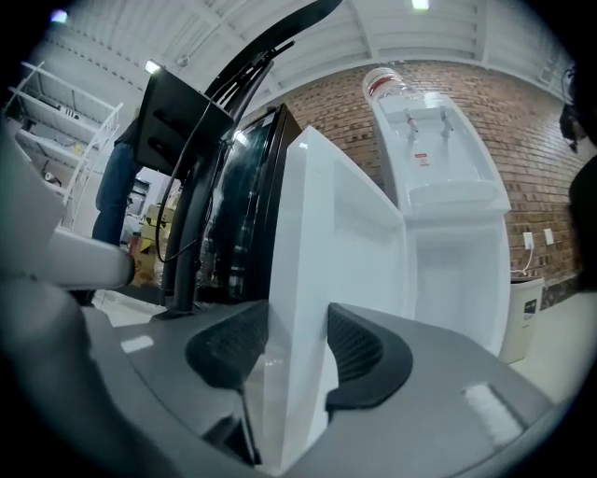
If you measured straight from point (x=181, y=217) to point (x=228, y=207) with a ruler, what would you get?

around 0.179 m

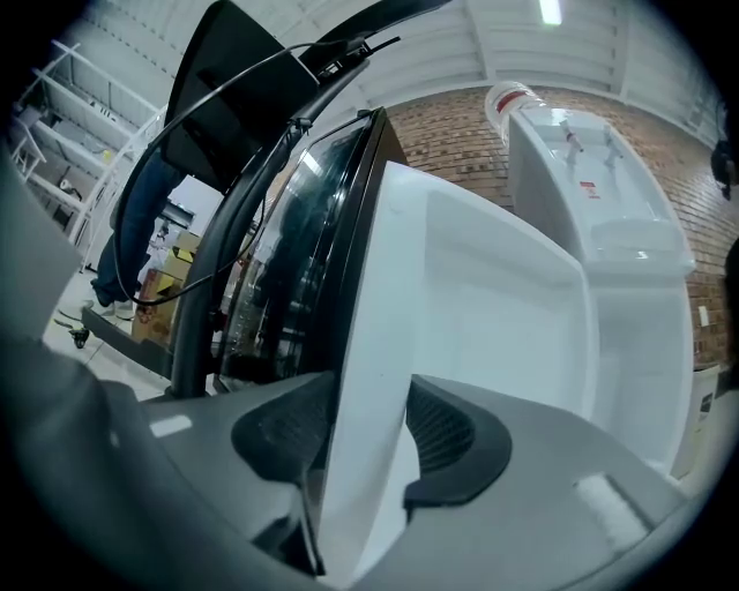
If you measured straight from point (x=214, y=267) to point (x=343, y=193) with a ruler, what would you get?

around 0.273 m

